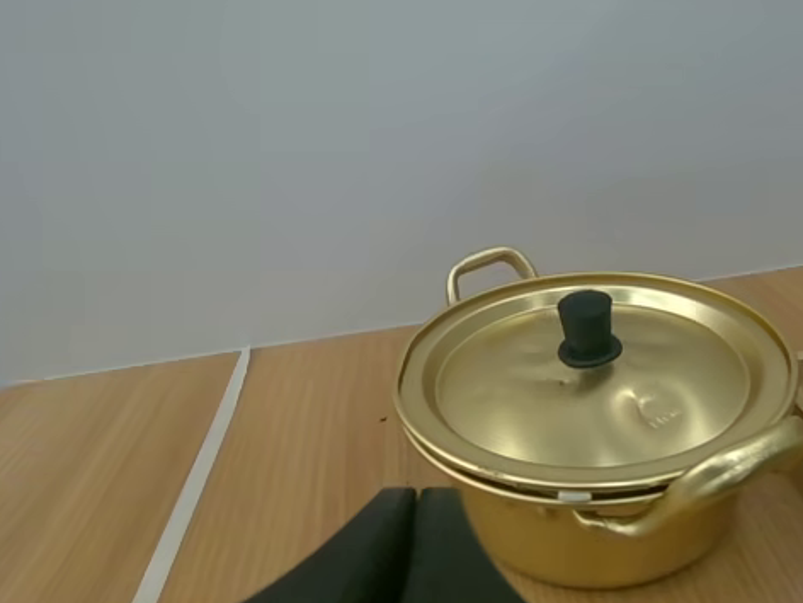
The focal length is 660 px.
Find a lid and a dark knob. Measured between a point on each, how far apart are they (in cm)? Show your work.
Lid: at (589, 382), depth ≈ 27.1 cm
Dark knob: at (589, 344), depth ≈ 27.8 cm
Offset across the image ≈ 1.5 cm
Depth offset = 27.8 - 27.1 = 0.7 cm
Distance = sqrt(offset across the image^2 + depth offset^2) = sqrt(1.5^2 + 0.7^2) = 1.7 cm
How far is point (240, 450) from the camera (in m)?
0.389
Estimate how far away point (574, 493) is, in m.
0.221
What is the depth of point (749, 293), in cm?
47.6
